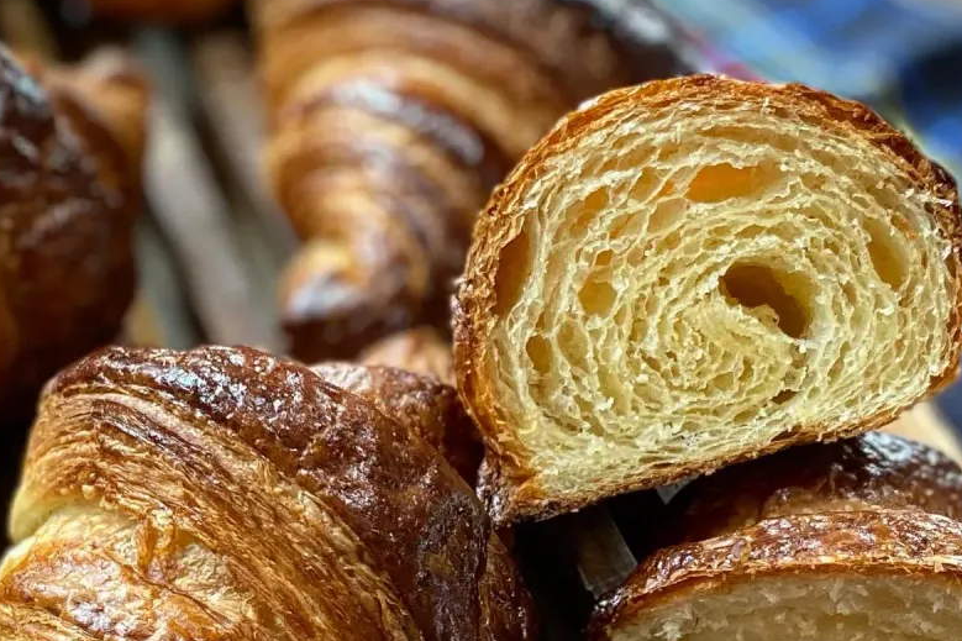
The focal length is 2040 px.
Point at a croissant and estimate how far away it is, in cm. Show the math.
Location: (703, 290)
Endpoints: (458, 383), (955, 194)
Apparent span = sqrt((955 - 458)**2 + (383 - 194)**2) = 532 px
True span ~ 7.3 cm
Depth = focal length * true span / apparent span = 2040 * 7.3 / 532 = 28.0 cm
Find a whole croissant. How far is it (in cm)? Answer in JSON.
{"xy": [419, 99], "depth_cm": 37.5}
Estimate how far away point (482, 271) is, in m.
0.28
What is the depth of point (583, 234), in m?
0.28
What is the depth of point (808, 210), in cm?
27.9
